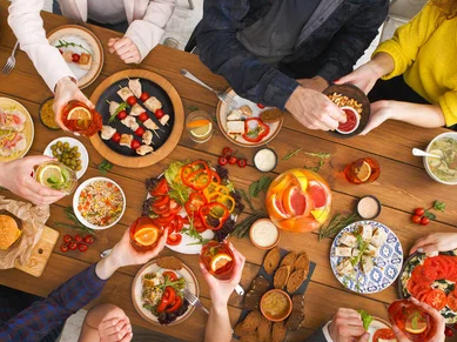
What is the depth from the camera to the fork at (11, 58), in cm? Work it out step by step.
Edge pixels: (18, 42), (3, 73)
Real size across the line of sight ≈ 15.3 cm
Size in pixels = √((18 - 3)² + (73 - 42)²) = 34 px
Focal length ≈ 430 px
Depth = focal length × real size / size in pixels = 430 × 15.3 / 34 = 193.5 cm
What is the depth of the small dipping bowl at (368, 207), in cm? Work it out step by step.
Edge pixels: (355, 207), (381, 207)
Real size across the line of sight ≈ 11.4 cm
Size in pixels = 381 - 355 = 26 px
Depth = focal length × real size / size in pixels = 430 × 11.4 / 26 = 188.5 cm
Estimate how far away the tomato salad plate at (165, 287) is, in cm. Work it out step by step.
Edge pixels: (166, 256), (166, 325)
Real size across the line of sight ≈ 29.8 cm
Size in pixels = 325 - 256 = 69 px
Depth = focal length × real size / size in pixels = 430 × 29.8 / 69 = 185.7 cm
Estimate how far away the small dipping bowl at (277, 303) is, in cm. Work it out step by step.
Edge pixels: (275, 288), (275, 322)
Real size across the line of sight ≈ 14.6 cm
Size in pixels = 322 - 288 = 34 px
Depth = focal length × real size / size in pixels = 430 × 14.6 / 34 = 184.6 cm
